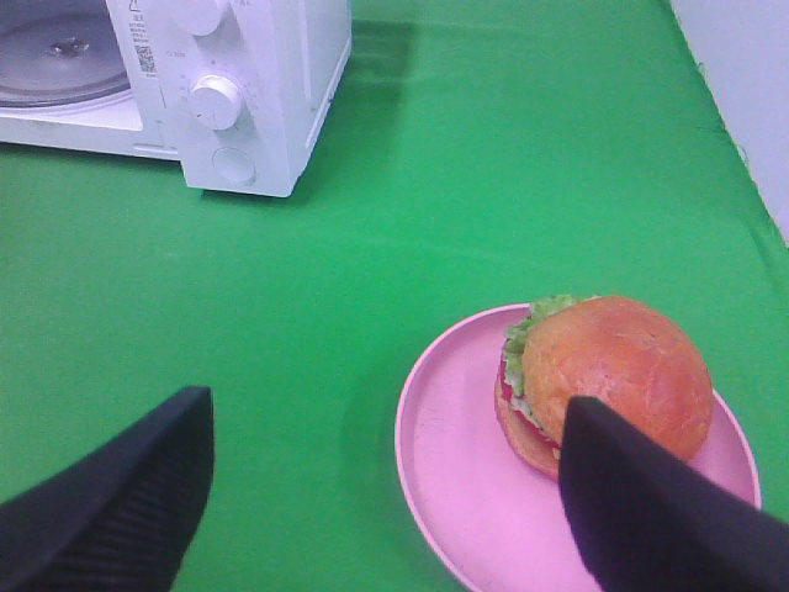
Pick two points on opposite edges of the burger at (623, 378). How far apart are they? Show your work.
True size ≈ 11.2 cm
Edges: (496, 394), (708, 369)
Size in pixels = √((708 − 496)² + (394 − 369)²) = 213 px
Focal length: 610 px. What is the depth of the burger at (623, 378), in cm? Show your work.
Depth = focal length × true size ÷ size in pixels = 610 × 11.2 ÷ 213 = 32.1 cm
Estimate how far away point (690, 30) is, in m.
0.777
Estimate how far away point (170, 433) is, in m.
0.094
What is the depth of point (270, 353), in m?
0.433
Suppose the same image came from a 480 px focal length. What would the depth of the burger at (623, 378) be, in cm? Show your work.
Depth = focal length × true size ÷ size in pixels = 480 × 11.2 ÷ 213 = 25.2 cm
